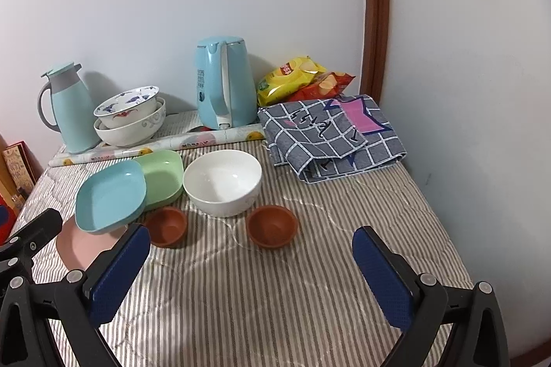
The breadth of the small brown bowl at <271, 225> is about 2.8 inches.
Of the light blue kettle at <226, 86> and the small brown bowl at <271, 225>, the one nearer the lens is the small brown bowl.
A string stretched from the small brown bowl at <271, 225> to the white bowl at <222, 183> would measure 4.6 inches.
